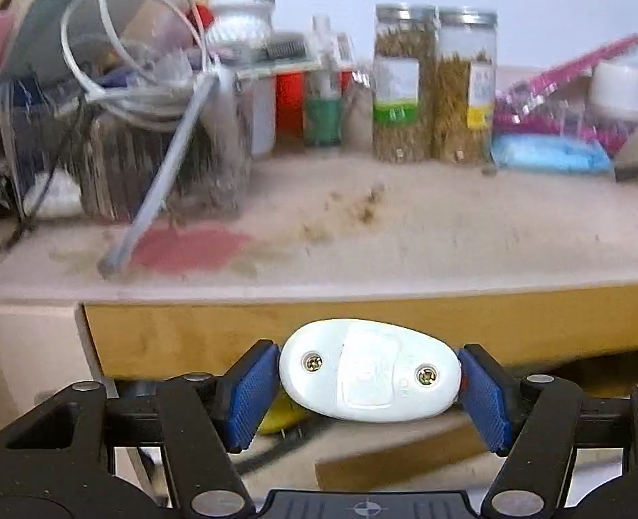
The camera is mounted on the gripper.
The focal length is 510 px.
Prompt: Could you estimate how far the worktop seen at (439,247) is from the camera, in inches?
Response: About 11.1 inches.

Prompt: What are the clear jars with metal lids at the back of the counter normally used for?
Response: They are normally used for storing dry goods, such as herbs or spices.

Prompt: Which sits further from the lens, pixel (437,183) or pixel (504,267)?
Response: Pixel (437,183).

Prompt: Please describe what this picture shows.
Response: A gripper with blue finger pads holds a white oval object with two screws in front of an open drawer, beneath a stained countertop cluttered with jars, cables and other items.

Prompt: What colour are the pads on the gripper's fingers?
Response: Dark blue

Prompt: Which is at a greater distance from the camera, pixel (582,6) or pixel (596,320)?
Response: Pixel (582,6).

